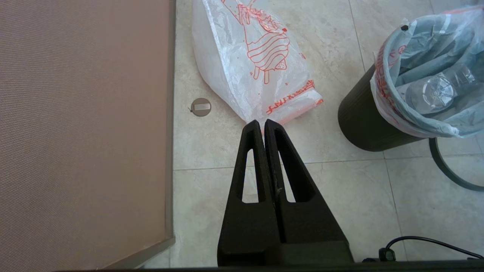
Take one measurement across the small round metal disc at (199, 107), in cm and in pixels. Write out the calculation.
Real span ~ 5.7 cm
Edge pixels: (191, 107), (210, 107)
Apparent span = 210 - 191 = 19 px
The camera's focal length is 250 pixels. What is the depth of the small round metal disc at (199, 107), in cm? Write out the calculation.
Depth = focal length * real span / apparent span = 250 * 5.7 / 19 = 75.0 cm
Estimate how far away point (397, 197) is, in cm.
68.1
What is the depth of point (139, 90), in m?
0.48
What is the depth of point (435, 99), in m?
0.51
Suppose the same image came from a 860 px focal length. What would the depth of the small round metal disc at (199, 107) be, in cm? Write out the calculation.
Depth = focal length * real span / apparent span = 860 * 5.7 / 19 = 258.0 cm
